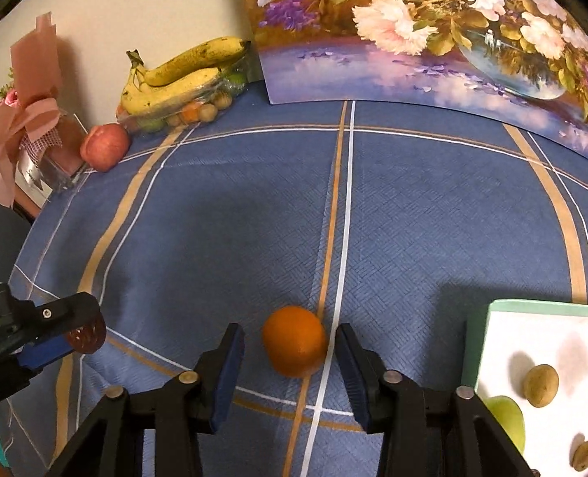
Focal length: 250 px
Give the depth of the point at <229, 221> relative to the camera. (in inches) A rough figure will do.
7
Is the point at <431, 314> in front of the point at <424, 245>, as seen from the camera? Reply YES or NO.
YES
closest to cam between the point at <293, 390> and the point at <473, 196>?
point at <293, 390>
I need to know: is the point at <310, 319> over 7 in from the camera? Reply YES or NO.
NO
